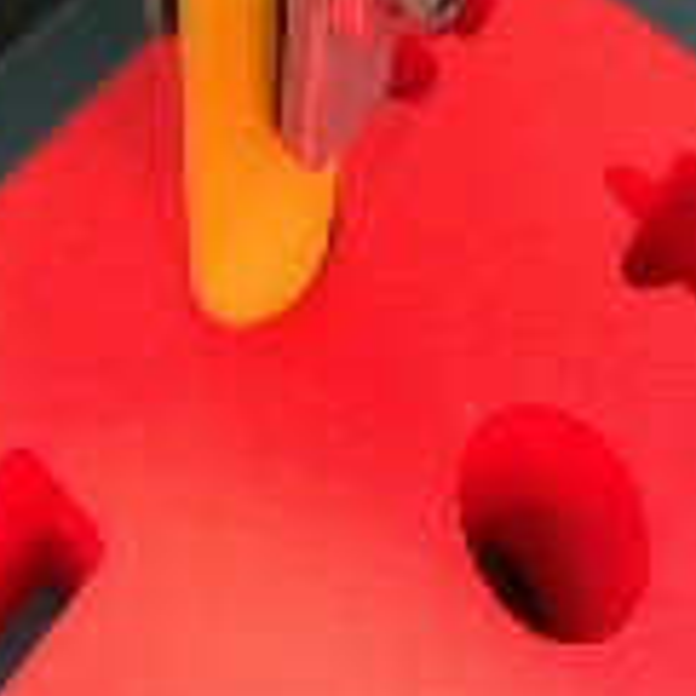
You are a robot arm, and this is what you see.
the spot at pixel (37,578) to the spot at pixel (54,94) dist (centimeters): 11.2
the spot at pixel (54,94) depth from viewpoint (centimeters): 25.5
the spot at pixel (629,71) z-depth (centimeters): 22.7
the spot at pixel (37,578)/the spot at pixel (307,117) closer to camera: spot at pixel (307,117)
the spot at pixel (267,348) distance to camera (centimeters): 17.7
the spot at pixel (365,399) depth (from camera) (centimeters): 17.6
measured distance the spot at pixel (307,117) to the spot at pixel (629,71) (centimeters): 12.3
